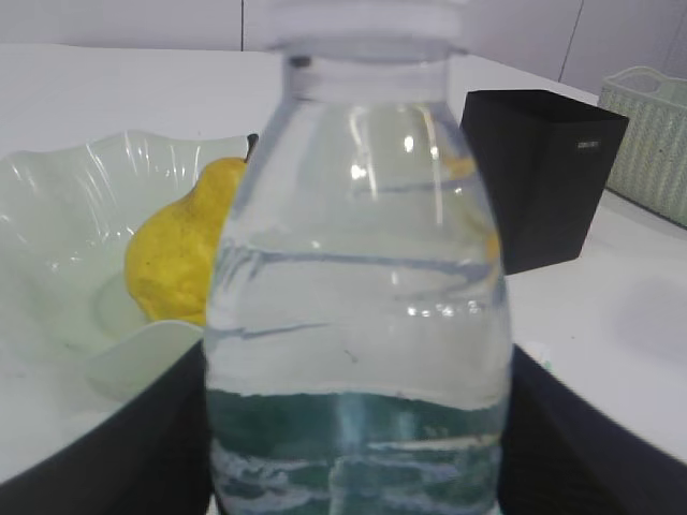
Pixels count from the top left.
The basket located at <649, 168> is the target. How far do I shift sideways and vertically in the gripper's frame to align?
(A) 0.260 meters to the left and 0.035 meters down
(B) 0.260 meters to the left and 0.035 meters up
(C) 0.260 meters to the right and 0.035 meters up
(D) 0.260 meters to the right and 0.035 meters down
(D) 0.260 meters to the right and 0.035 meters down
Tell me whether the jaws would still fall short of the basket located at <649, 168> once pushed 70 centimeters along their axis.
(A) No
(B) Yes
(A) No
